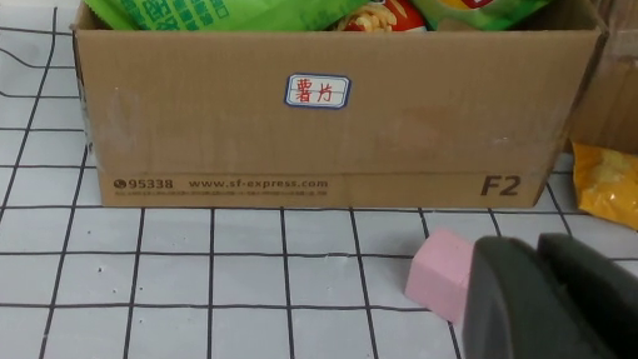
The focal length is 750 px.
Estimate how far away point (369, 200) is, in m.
0.52
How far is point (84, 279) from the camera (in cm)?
48.5
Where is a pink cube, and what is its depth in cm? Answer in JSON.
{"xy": [442, 273], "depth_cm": 44.7}
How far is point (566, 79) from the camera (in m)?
0.45
